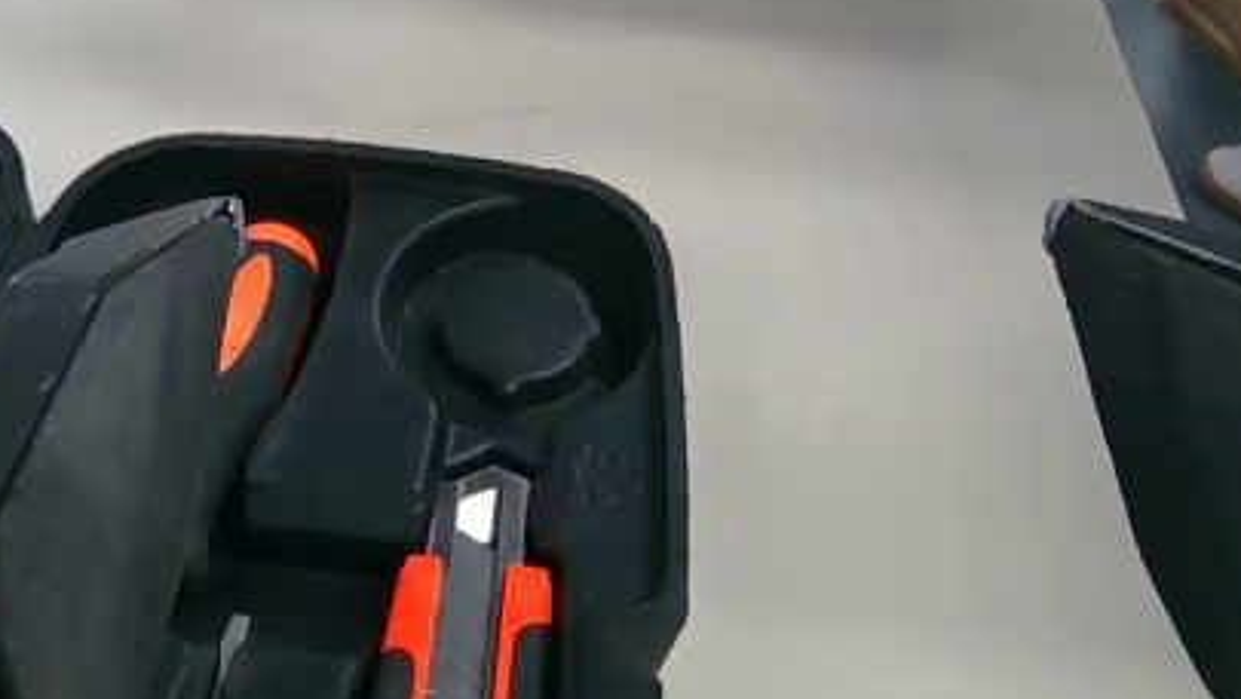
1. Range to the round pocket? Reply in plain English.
Around 25.2 centimeters.
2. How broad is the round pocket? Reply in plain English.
Around 5.5 centimeters across.
